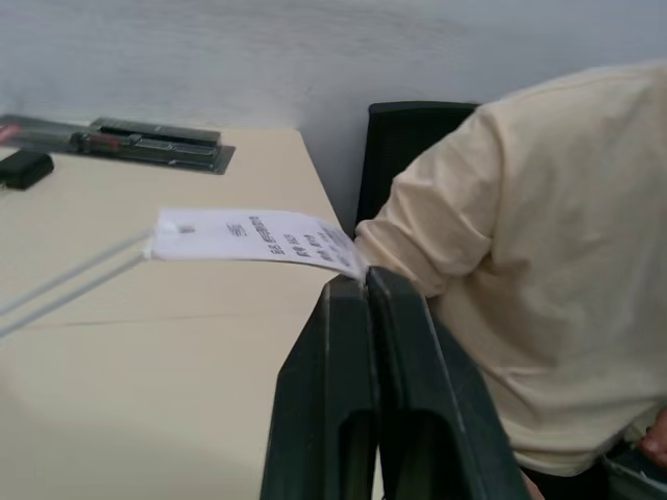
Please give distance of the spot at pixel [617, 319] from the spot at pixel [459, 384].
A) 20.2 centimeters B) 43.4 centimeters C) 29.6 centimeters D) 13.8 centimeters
B) 43.4 centimeters
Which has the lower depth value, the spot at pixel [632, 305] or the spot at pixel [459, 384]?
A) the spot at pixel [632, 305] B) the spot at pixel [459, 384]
B) the spot at pixel [459, 384]
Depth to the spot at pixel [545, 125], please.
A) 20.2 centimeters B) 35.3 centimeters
B) 35.3 centimeters
